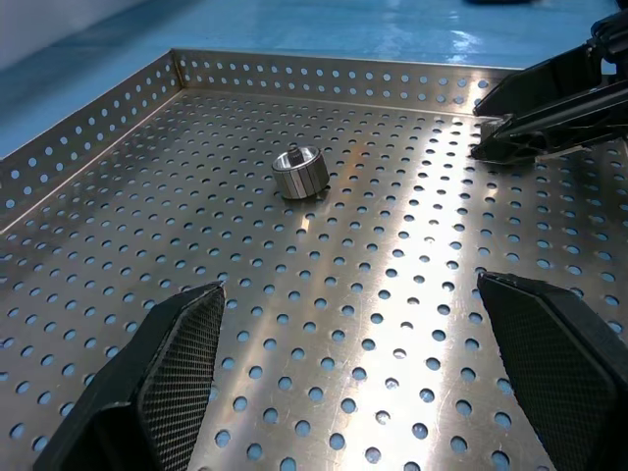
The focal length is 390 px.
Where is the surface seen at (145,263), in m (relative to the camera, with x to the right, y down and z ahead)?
(-0.100, 0.016, 0.226)

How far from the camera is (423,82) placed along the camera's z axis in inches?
12.13

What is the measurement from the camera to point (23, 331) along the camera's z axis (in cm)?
19.9

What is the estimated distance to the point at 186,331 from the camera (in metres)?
0.078

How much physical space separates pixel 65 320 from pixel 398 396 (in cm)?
17.4

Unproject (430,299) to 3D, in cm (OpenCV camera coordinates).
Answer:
(5.6, 3.1, 19.0)

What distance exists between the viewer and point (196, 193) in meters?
0.269

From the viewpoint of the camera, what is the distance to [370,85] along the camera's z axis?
0.323 metres

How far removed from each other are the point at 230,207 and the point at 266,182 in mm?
33

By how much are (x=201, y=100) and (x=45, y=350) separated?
0.837 feet

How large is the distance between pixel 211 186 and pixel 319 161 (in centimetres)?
8.0

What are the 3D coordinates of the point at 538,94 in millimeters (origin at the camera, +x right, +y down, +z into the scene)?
(156, -101, 271)

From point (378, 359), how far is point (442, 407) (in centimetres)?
3.2

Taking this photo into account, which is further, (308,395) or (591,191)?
(591,191)

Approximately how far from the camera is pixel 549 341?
0.073 meters

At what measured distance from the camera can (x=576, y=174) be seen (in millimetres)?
246

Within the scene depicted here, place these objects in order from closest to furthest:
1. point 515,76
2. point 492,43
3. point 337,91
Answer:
point 515,76, point 337,91, point 492,43

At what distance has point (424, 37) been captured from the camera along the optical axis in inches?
16.95

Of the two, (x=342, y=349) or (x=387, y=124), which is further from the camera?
(x=387, y=124)

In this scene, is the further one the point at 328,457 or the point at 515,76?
the point at 515,76

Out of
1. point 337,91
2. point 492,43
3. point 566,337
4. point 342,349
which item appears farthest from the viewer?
point 492,43

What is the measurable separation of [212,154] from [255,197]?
0.069m

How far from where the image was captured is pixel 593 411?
6.2 cm
